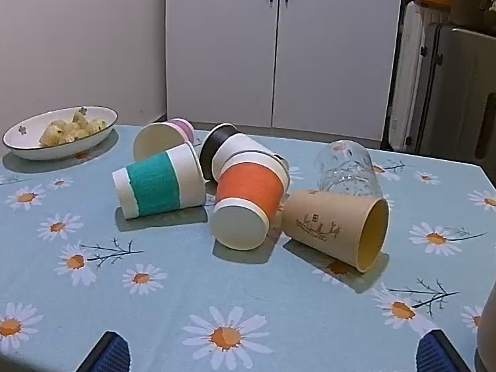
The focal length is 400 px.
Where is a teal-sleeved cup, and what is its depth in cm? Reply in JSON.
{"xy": [161, 188], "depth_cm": 40.7}
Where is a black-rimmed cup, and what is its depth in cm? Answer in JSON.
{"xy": [226, 147], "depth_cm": 45.8}
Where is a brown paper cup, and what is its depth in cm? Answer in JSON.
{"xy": [336, 227], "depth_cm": 35.0}
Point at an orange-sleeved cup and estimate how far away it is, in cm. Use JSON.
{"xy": [246, 206], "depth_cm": 36.0}
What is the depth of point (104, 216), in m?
0.432
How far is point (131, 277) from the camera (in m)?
0.347
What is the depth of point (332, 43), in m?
1.544
